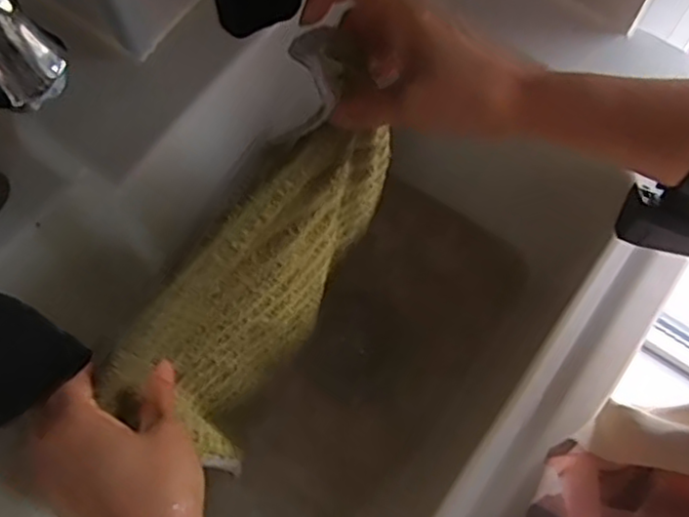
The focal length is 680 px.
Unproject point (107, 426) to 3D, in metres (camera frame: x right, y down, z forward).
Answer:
(-0.112, 0.080, 0.323)

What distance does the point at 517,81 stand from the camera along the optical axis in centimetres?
34.2

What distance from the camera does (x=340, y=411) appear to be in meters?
0.62

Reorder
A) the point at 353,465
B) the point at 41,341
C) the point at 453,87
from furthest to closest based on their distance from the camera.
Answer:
1. the point at 353,465
2. the point at 453,87
3. the point at 41,341

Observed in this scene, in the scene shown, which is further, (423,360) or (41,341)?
(423,360)

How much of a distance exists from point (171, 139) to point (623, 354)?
0.36 metres

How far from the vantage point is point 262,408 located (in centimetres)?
61.3

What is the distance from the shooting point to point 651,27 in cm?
69.9

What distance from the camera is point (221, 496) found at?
59.0cm

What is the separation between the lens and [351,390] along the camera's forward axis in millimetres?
621

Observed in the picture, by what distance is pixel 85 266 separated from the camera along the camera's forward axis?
0.55 m

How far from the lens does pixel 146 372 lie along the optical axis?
35.5 centimetres

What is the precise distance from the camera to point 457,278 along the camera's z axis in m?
0.65

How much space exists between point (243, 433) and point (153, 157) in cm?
25.3

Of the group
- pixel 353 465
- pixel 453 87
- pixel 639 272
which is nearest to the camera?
pixel 453 87

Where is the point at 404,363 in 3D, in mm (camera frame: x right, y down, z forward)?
(55, 96, 624)

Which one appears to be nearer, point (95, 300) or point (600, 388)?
point (600, 388)

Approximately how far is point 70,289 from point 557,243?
43.8 centimetres

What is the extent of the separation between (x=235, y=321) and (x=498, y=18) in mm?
323

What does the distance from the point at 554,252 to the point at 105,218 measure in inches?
15.94

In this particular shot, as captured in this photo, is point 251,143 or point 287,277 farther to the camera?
point 251,143

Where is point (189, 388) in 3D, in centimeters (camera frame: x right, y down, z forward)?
(-10.1, 8.5, 44.6)

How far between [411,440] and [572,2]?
386mm
